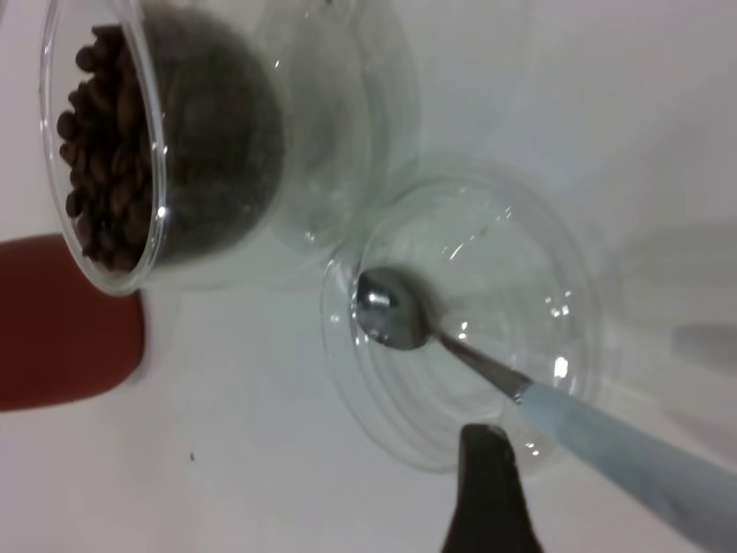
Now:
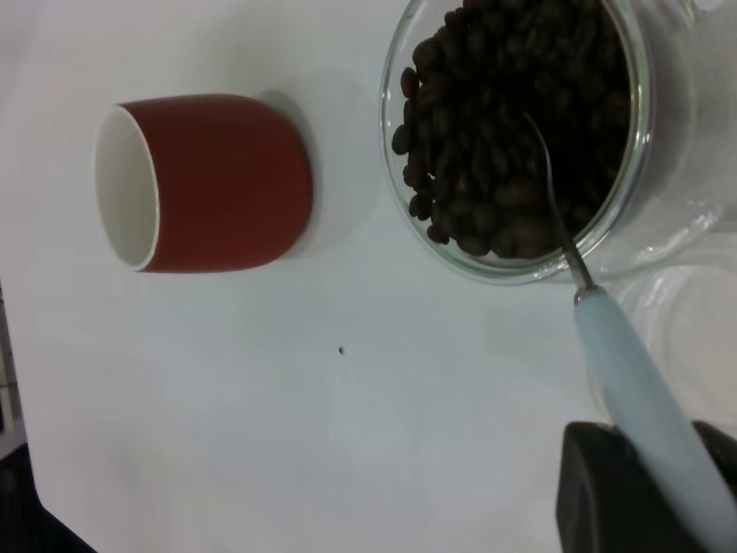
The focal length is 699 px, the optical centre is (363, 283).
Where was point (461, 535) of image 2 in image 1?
out of view
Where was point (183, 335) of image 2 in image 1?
[89, 497]
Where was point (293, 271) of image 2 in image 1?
[146, 390]
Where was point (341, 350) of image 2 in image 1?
[192, 457]
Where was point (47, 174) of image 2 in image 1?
out of view
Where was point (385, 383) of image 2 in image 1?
[229, 477]
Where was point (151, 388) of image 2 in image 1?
out of view
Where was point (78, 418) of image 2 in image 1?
out of view
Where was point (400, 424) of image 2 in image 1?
[248, 519]
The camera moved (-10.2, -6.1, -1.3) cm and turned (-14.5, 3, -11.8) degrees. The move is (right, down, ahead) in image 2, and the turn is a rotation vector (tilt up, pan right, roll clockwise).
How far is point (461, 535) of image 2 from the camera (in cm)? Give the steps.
In image 1: out of view, so can't triangulate
Estimated depth ≈ 33.2 cm
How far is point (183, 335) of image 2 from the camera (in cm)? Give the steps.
In image 1: (89, 497)
Lens distortion: small
Corrected for the turn = (89, 497) rotated by (14.5, -3, 11.8) degrees = (36, 255)
Shift in x = 36 - 183 = -147 px
Pixels from centre = 36 - 363 = -327 px
Depth = (focal length · move right - pixels from centre · move ahead) / shift = (699 · (-10.2) - (-327) · (-1.3)) / (-147) = (-7129.8 - 425.1) / (-147) = -7554.9 / (-147) = 51.4 cm
